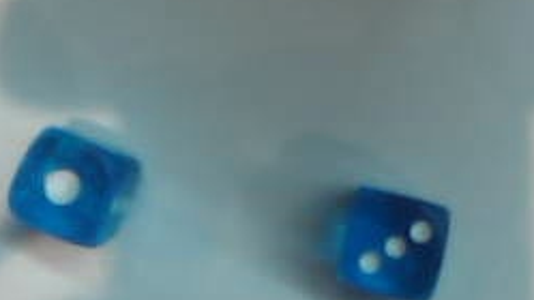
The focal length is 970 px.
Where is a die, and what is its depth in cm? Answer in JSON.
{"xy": [71, 187], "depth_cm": 11.4}
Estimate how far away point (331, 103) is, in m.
0.127
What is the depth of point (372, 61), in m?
0.128
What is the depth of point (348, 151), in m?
0.126
